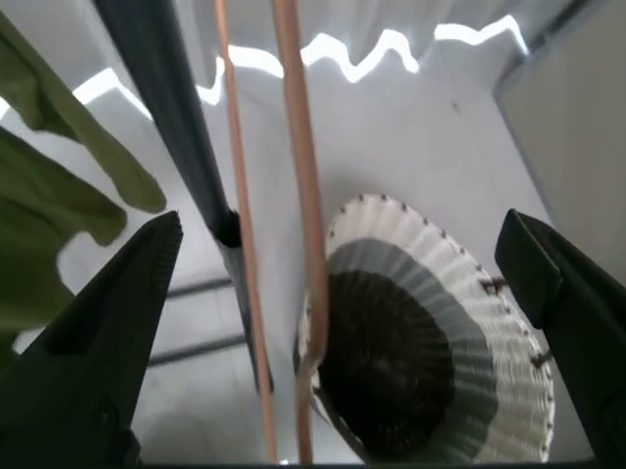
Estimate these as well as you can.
Of pixel (406, 336) and pixel (567, 179), the one in front from the camera's view is pixel (406, 336).
The scene depth at pixel (77, 84) is 107 centimetres.
The distance from the camera to pixel (240, 366) is 101 centimetres.
